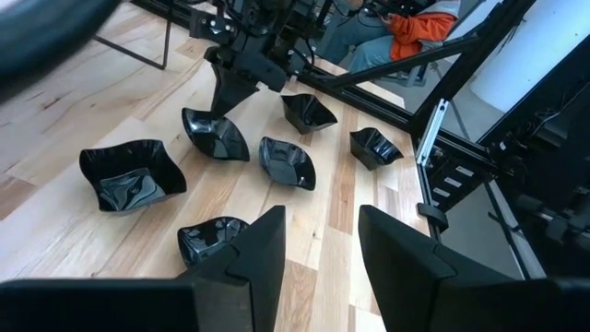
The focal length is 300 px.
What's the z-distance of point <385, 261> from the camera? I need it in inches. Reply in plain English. The camera sees point <385, 261> at a depth of 3.2in.
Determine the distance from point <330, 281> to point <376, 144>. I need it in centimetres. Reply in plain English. The straight-line distance between point <330, 281> and point <376, 144> is 30.0cm.
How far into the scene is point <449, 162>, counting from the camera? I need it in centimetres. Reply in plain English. Along the camera's viewing axis, point <449, 162> is 73.8cm out.
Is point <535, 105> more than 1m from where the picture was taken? yes
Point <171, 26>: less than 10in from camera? no
